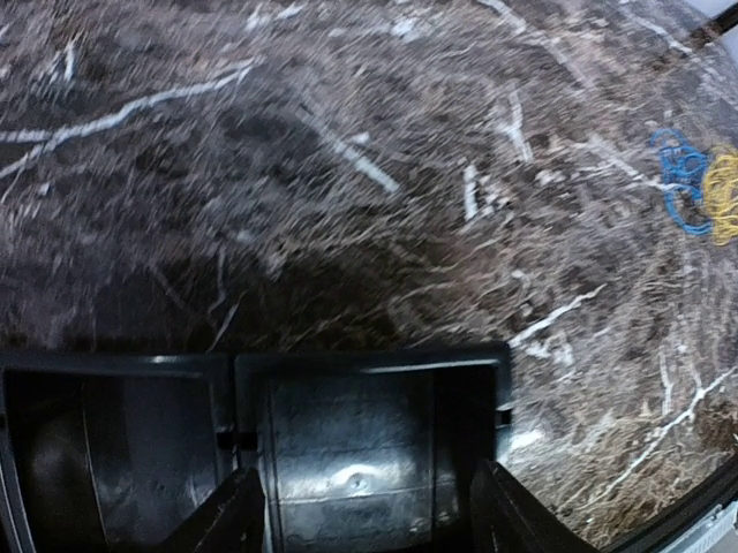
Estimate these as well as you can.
Prompt: I'd like to know which is nearer the camera: the spot at column 183, row 133 or the spot at column 497, row 513.
Response: spot at column 497, row 513

Prompt: How far is the spot at column 567, row 106 from me, looking through this camera? I need it in centimeters.
Response: 29.1

Prompt: How do the spot at column 625, row 160 and the spot at column 292, row 475 compare, which is closer to the camera?
Response: spot at column 292, row 475

Prompt: Say the depth of the spot at column 514, row 248. I need it in centimeters.
Response: 26.2

Prompt: So is the spot at column 179, row 187 further from the camera than 36 centimeters, would you say? (Y/N)
Response: N

